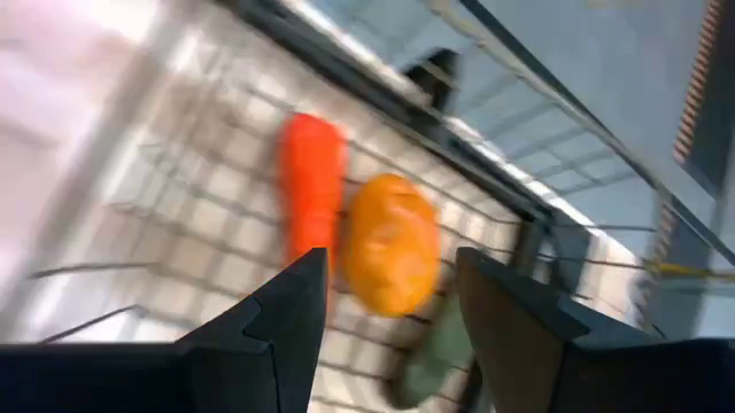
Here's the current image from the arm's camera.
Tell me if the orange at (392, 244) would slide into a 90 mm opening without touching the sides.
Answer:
yes
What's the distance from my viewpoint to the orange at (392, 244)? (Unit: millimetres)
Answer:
229 mm or so.
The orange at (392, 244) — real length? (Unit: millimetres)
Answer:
Maybe 91 mm.
